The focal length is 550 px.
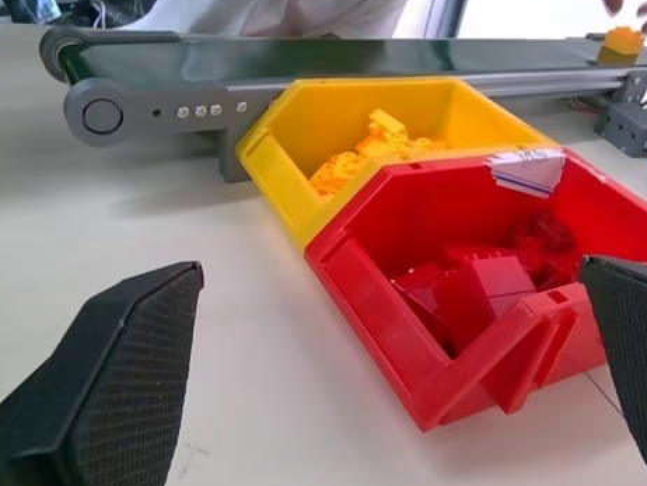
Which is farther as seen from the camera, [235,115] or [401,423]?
[235,115]

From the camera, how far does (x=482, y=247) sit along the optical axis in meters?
0.320

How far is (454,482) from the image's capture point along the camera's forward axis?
23.9 cm

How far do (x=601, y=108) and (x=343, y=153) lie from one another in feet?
1.239

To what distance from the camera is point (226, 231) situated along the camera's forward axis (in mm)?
360

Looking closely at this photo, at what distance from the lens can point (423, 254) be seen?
329 mm

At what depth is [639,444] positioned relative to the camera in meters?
0.082

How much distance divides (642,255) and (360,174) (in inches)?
6.59

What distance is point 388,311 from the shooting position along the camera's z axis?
0.860 feet

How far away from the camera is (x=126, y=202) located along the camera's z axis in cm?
37.0

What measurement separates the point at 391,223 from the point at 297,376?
96 mm

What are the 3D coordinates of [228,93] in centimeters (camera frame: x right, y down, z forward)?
(-6.2, -9.9, 36.6)

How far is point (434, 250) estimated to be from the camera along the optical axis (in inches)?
13.07

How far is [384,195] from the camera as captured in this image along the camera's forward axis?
0.947 feet

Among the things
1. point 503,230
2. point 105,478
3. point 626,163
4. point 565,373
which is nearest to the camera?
point 105,478

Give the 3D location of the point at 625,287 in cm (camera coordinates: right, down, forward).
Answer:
(4.8, 0.7, 8.7)

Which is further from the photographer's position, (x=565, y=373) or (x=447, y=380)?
(x=565, y=373)

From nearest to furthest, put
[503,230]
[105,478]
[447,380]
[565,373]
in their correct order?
[105,478] → [447,380] → [565,373] → [503,230]

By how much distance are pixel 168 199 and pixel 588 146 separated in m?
0.452

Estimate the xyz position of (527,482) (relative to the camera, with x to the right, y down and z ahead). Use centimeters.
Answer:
(9.1, 10.7, 24.3)

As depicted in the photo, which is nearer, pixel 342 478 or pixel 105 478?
pixel 105 478

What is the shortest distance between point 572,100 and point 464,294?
508mm

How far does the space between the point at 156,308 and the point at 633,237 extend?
1.008 ft
